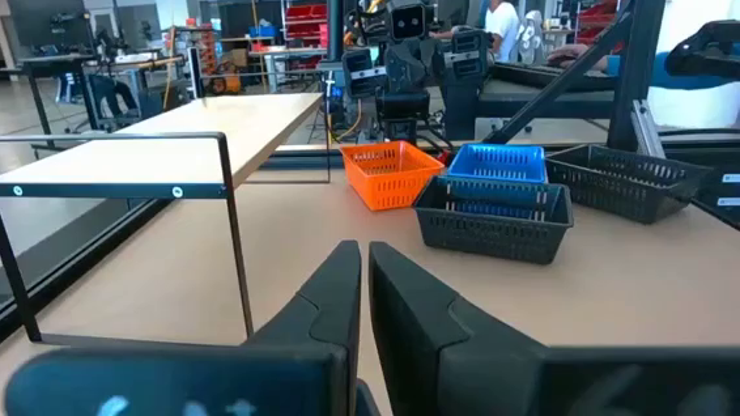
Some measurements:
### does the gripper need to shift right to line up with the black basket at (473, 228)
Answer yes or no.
yes

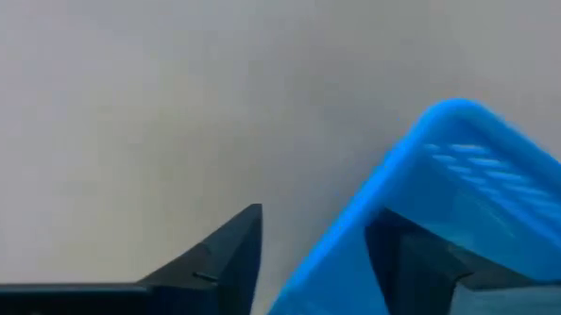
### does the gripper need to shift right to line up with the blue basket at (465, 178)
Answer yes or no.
yes

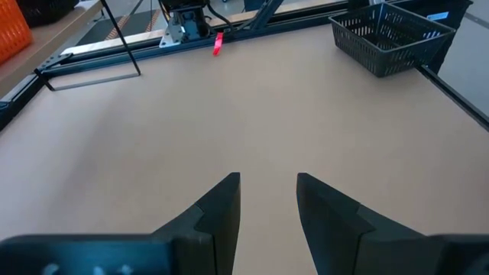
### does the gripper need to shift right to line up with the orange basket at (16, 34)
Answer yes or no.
no

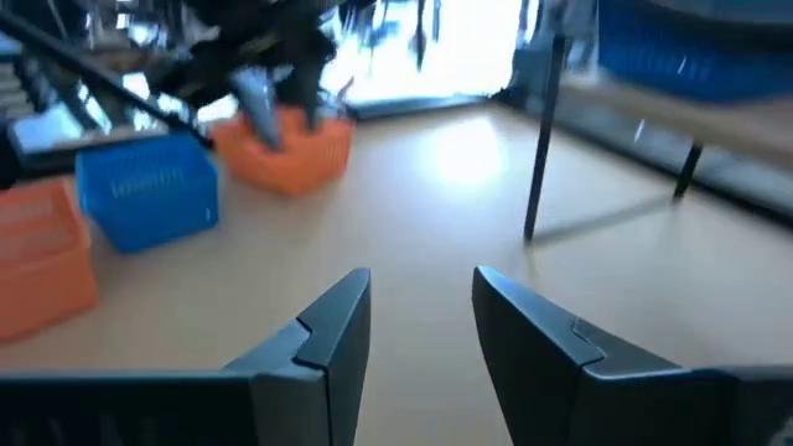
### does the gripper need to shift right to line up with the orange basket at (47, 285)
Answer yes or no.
no

